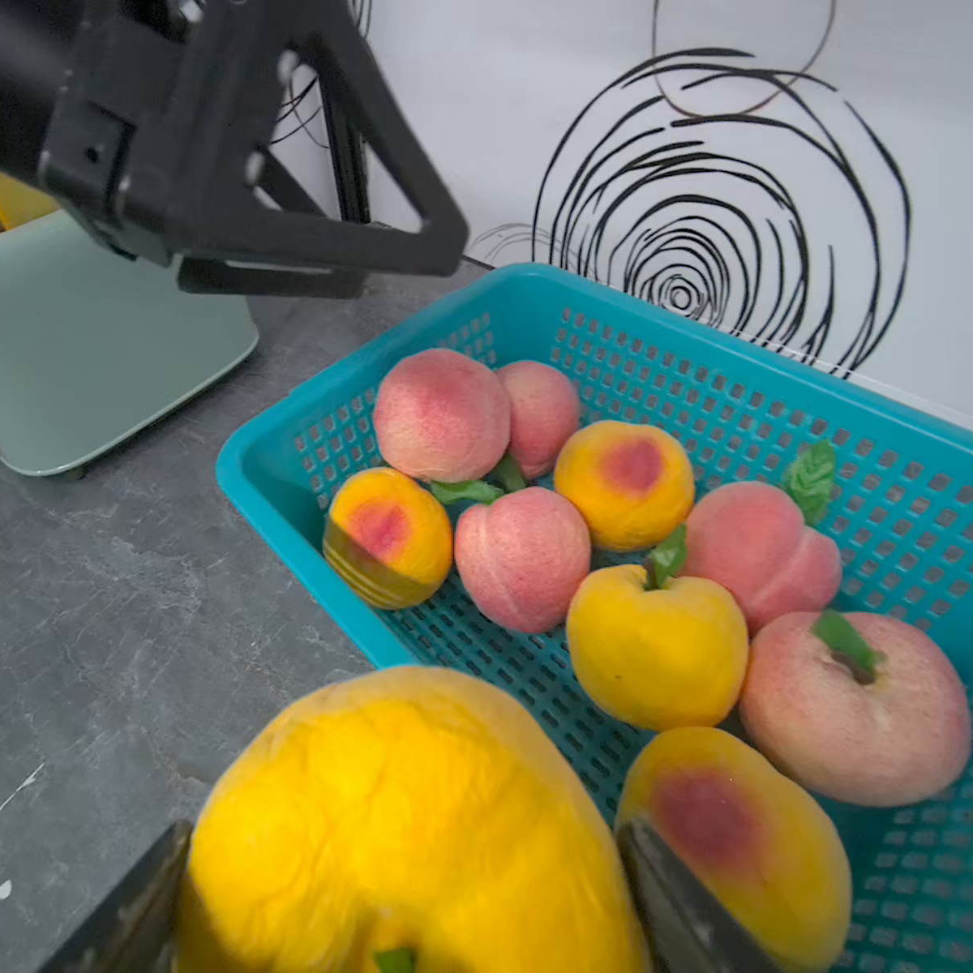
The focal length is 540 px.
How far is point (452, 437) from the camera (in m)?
0.291
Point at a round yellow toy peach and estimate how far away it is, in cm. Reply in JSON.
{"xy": [389, 529], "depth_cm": 28.9}
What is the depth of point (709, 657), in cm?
22.7
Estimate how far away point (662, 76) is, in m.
0.432
